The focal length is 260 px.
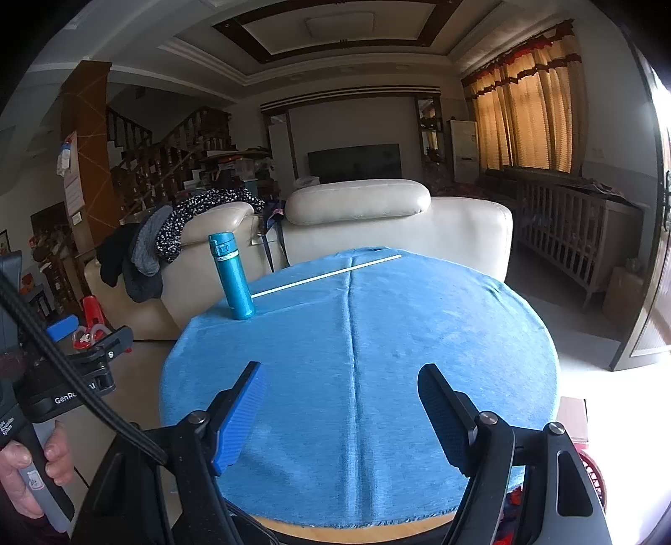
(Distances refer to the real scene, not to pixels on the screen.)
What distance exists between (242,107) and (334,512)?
17.609 ft

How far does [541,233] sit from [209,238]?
2440mm

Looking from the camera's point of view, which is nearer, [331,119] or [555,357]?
[555,357]

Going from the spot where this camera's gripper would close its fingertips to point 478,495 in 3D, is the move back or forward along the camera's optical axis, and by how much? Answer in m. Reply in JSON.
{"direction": "back", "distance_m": 0.086}

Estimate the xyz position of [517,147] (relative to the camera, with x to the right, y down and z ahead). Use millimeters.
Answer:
(2310, -1932, 2340)

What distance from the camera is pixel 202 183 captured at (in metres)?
2.812

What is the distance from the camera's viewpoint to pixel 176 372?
1.411ft

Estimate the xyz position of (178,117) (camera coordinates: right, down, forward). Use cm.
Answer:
(-285.3, -315.8, 305.3)

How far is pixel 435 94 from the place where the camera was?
3.280 metres

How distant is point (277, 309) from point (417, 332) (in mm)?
337

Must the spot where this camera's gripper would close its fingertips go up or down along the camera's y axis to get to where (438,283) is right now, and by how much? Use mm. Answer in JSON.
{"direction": "up", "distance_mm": 70}

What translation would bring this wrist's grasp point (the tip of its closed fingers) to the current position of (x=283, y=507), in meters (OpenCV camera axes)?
(-0.065, 0.207, 0.087)

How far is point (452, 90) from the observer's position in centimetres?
319.9

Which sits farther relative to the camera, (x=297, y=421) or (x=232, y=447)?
(x=297, y=421)

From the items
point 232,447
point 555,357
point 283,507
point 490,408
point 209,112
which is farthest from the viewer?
point 209,112

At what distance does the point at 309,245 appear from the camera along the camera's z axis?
0.907 meters

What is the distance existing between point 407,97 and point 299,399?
16.296 feet

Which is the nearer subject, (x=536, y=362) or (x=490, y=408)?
(x=490, y=408)

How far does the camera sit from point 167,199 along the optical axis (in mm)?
2410

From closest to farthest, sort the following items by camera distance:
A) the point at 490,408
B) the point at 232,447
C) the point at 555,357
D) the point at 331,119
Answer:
the point at 232,447
the point at 490,408
the point at 555,357
the point at 331,119

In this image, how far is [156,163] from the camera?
7.122 ft

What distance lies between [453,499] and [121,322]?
80.08 inches

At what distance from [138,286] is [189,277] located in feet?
0.974

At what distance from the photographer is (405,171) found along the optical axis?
4120 mm

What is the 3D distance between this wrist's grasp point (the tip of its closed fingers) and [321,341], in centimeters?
37.0

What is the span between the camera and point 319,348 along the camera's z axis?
47.5 centimetres

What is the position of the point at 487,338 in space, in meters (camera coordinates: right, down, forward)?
(0.280, 0.082, 0.429)
